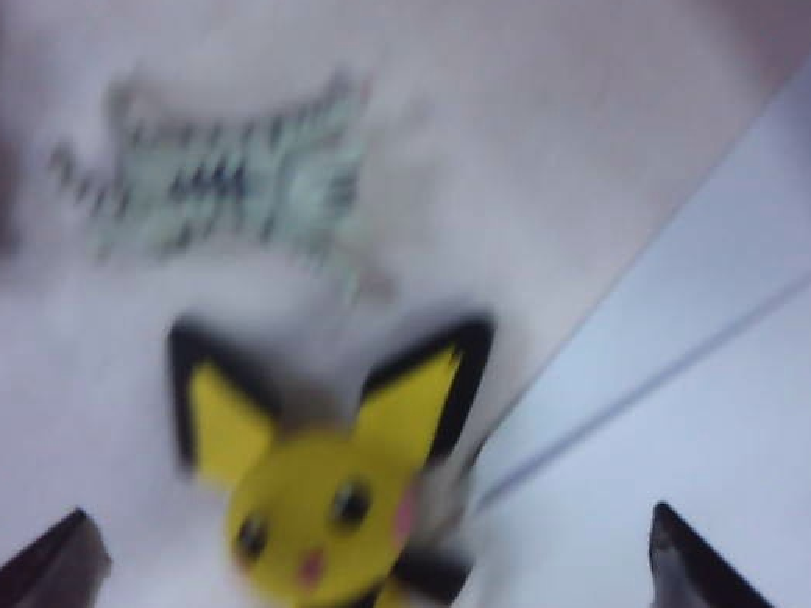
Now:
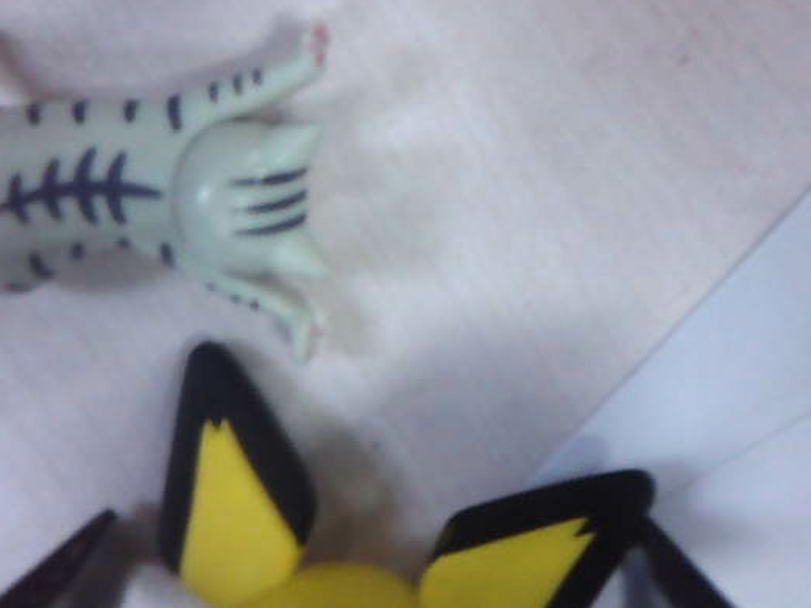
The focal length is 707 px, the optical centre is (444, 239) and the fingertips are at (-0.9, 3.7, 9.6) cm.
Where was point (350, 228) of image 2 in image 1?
[382, 216]
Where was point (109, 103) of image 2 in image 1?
[235, 130]
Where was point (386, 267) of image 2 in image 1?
[406, 242]
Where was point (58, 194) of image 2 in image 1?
[202, 190]
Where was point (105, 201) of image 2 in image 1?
[231, 195]
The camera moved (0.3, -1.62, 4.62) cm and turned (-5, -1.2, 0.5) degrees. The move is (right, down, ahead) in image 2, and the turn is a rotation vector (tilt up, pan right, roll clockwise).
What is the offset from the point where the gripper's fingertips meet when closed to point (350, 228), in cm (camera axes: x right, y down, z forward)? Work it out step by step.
Same point in image 1: (382, 216)
Lens distortion: small
With the camera's turn undone = (382, 216) rotated by (5, 1.2, -0.5) degrees = (396, 154)
Disparity in y = 154 - 228 = -74 px
Pixels from centre = 154 - 239 = -85 px
Depth = (focal length * move down - pixels from centre * move ahead) / disparity = (707 * (-1.62) - (-85) * 4.62) / (-74) = (-1145.34 - (-392.7)) / (-74) = -752.64 / (-74) = 10.2 cm
Right of the camera = (x - centre x) * depth / focal length = (350 - 444) * 10.2 / 707 = -1.4 cm
Down from the camera = (y - centre y) * depth / focal length = (228 - 239) * 10.2 / 707 = -0.2 cm
From the fingertips = (right, down, depth) - fingertips = (-1.4, -0.2, 10.2) - (-0.9, 3.7, 9.6) = (-0.5, -3.9, 0.6) cm
Between the fingers? no
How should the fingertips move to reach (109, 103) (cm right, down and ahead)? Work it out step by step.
Same point in image 1: (235, 130)
Lens distortion: small
With the camera's turn undone = (235, 130) rotated by (5, 1.2, -0.5) degrees = (246, 68)
Disparity in x = 246 - 109 = 137 px
Pixels from centre = 246 - 444 = -198 px
Depth = (focal length * move right - pixels from centre * move ahead) / disparity = (707 * 0.3 - (-198) * 4.62) / 137 = (212.1 - (-914.76)) / 137 = 1126.86 / 137 = 8.2 cm
Right of the camera = (x - centre x) * depth / focal length = (109 - 444) * 8.2 / 707 = -3.9 cm
Down from the camera = (y - centre y) * depth / focal length = (103 - 239) * 8.2 / 707 = -1.6 cm
From the fingertips = (right, down, depth) - fingertips = (-3.9, -1.6, 8.2) - (-0.9, 3.7, 9.6) = (-3.0, -5.3, -1.4) cm
Between the fingers? no
